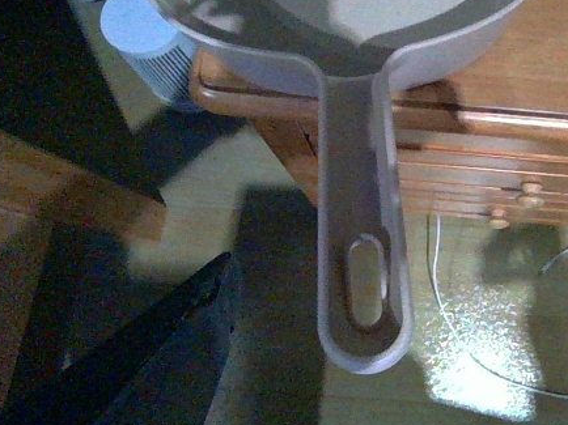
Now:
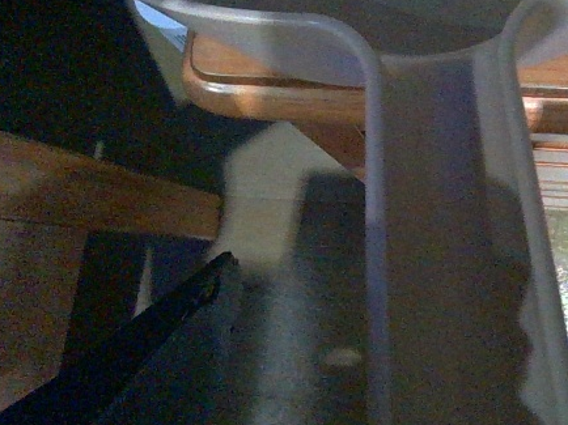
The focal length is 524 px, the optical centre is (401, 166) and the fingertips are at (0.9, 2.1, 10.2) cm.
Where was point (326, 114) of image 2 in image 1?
[285, 114]
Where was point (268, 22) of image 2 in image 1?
[263, 54]
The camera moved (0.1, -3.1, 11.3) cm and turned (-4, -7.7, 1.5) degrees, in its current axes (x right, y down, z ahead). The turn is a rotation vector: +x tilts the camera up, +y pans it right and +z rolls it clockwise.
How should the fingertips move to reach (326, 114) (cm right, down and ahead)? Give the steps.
Match in image 1: (285, 114)
Lens distortion: small
Corrected for the turn = (285, 114) rotated by (4, 7.7, -1.5) degrees = (355, 80)
Disparity in y = 80 - 114 = -34 px
Pixels from centre = 80 - 166 = -86 px
Depth = (focal length × move down - pixels from centre × move ahead) / disparity = (524 × (-3.1) - (-86) × 11.3) / (-34) = (-1624.4 - (-971.8)) / (-34) = -652.6 / (-34) = 19.2 cm
Right of the camera = (x - centre x) × depth / focal length = (326 - 401) × 19.2 / 524 = -2.7 cm
Down from the camera = (y - centre y) × depth / focal length = (114 - 166) × 19.2 / 524 = -1.9 cm
Offset = (right, down, depth) - fingertips = (-2.7, -1.9, 19.2) - (0.9, 2.1, 10.2) = (-3.6, -4.0, 9.0) cm
Is that point where the fingertips would close? no
